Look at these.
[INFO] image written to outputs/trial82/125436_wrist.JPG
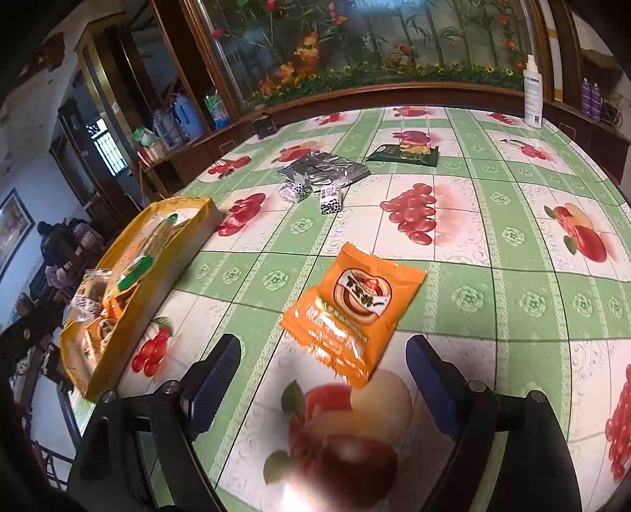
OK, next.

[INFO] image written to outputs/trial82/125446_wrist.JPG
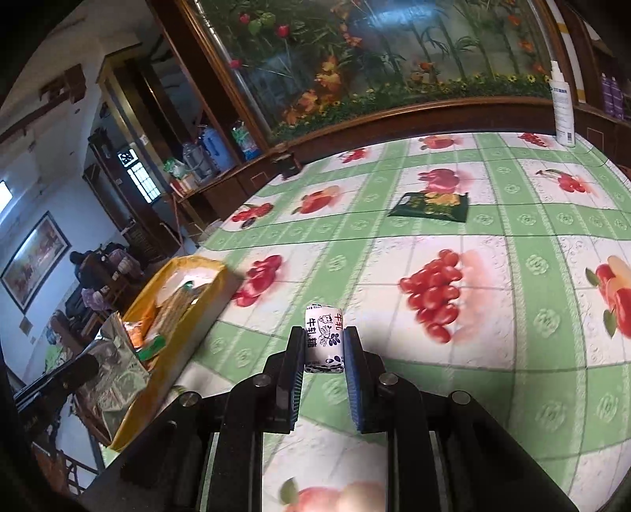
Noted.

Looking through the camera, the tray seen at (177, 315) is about 23.3 centimetres away.
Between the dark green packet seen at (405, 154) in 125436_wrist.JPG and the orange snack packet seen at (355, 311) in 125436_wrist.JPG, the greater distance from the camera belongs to the dark green packet.
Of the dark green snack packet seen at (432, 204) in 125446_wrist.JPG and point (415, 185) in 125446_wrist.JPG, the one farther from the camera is point (415, 185) in 125446_wrist.JPG.
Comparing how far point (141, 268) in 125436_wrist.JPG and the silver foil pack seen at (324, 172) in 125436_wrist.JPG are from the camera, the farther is the silver foil pack seen at (324, 172) in 125436_wrist.JPG.
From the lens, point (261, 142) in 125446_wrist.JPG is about 131.7 centimetres away.
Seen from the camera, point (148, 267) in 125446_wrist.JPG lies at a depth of 345.3 centimetres.
